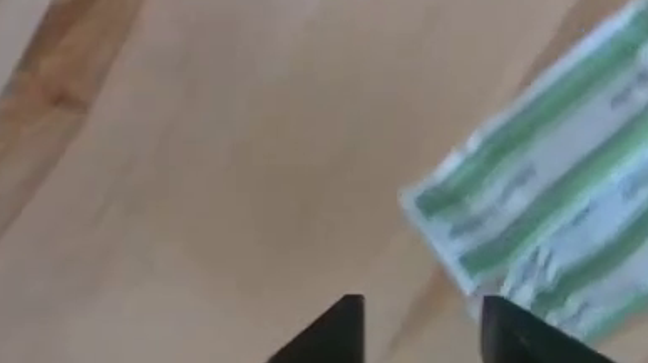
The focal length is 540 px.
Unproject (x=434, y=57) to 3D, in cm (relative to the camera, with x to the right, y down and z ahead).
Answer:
(2.7, -2.9, 13.0)

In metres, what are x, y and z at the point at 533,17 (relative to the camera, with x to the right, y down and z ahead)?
(0.051, -0.040, 0.131)

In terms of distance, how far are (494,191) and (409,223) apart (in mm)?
24

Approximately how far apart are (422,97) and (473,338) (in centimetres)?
6.8

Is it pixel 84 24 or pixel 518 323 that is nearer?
pixel 518 323

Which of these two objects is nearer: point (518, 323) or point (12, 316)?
point (518, 323)

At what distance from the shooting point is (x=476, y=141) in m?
0.135

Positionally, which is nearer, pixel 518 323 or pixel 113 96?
pixel 518 323

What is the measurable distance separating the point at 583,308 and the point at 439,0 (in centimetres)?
9.3

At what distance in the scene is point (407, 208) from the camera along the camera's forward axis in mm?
136

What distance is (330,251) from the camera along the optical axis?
0.449 feet

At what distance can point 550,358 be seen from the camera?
2.82 inches

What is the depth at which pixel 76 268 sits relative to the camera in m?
0.130

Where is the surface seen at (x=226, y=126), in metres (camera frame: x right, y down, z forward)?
(-0.022, -0.012, 0.128)

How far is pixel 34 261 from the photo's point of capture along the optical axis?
129 mm

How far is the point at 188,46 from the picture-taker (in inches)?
4.88

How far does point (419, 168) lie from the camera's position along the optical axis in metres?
0.135

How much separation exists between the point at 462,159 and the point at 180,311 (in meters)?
0.080

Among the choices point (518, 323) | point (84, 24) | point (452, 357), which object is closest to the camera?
point (518, 323)

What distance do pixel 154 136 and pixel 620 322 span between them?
0.452 ft

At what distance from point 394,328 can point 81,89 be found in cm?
9.4

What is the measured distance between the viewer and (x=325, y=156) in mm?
132

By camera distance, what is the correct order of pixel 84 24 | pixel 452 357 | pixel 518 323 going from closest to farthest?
pixel 518 323
pixel 84 24
pixel 452 357
